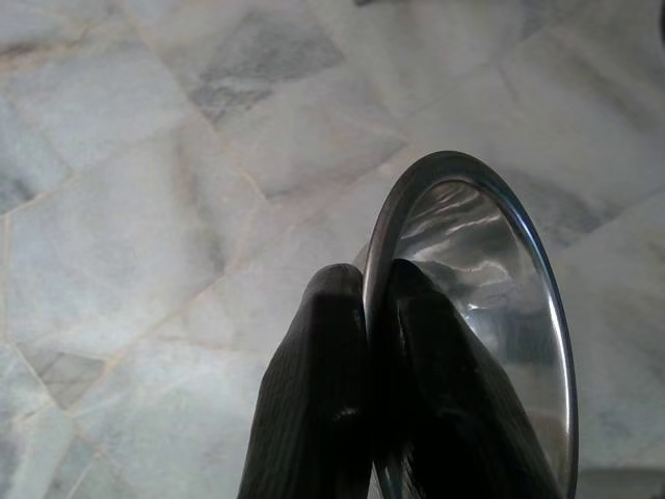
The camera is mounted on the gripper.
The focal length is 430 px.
[request] please estimate depth for the spot at pixel (71,56)
[reply] 732 millimeters
[request] More than 300 millimeters between the camera and the spot at pixel (115,222)? Answer yes or no.
[reply] yes
[request] is the spot at pixel (342,161) further away than 400 millimeters from cam
Answer yes or no.
[reply] yes
[request] What's the z-distance of the spot at pixel (69,218) from the camera?
[reply] 693 millimeters
[request] Is the spot at pixel (642,60) more remote from the camera than the spot at pixel (42,227)? Answer yes or no.
[reply] yes
[request] What's the depth of the spot at pixel (209,237) in this frame?
[reply] 686 millimeters
[request] How far are the spot at pixel (42,227) and the spot at pixel (115,222) from each other?
[reply] 123 millimeters
